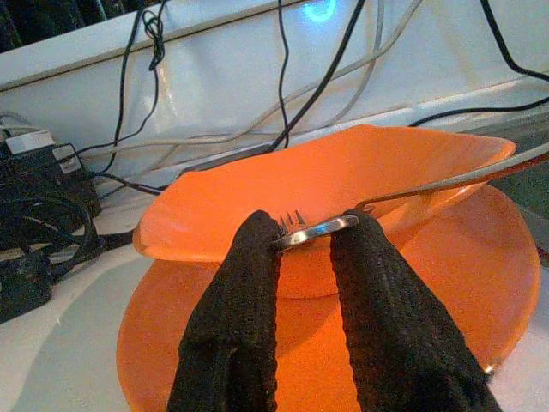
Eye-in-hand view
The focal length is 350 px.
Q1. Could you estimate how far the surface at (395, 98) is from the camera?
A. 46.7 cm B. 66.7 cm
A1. A.

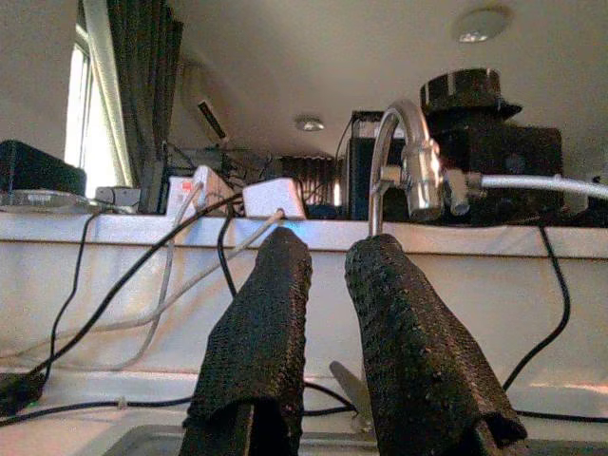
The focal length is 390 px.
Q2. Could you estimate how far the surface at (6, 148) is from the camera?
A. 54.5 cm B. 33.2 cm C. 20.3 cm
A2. A.

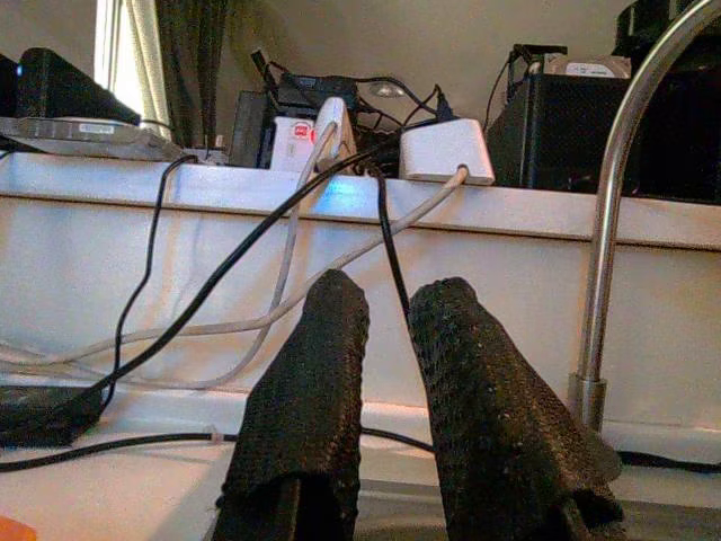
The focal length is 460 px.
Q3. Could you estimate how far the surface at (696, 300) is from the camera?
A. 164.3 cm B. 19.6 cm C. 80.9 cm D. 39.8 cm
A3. D.

